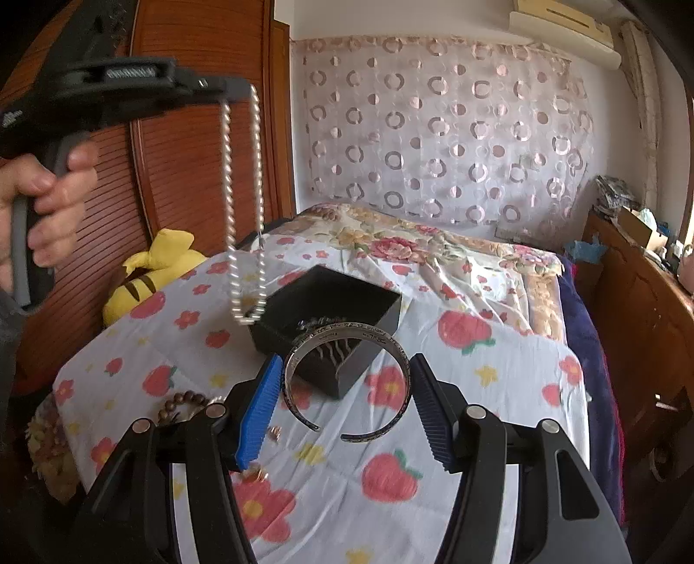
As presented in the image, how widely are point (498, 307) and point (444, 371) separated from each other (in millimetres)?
621

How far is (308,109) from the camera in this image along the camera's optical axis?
1832 mm

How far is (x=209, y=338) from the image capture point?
32.1 cm

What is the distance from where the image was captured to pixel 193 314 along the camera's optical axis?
1.187ft

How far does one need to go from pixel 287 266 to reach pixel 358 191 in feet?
5.977

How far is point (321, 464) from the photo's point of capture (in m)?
0.195

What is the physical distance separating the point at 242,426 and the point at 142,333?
1.228ft

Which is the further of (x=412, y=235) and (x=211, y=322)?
(x=412, y=235)

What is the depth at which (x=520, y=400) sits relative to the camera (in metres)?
0.231

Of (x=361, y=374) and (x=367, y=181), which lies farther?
(x=367, y=181)

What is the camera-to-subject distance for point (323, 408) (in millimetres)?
244

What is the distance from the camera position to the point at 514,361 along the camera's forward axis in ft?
0.913

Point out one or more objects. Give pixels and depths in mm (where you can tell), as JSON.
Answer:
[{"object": "silver cuff bracelet", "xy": [347, 373]}, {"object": "bed", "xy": [477, 391], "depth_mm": 251}, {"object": "black box", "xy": [325, 321]}, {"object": "pearl necklace", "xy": [243, 204]}]

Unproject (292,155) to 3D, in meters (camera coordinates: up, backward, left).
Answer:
(1.216, -2.123, 0.474)

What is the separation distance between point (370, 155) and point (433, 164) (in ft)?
1.636

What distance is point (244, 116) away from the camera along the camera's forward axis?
3.111 feet

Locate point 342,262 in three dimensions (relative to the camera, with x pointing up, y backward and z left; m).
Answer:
(0.118, -1.031, 0.015)

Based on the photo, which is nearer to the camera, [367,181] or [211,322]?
[211,322]
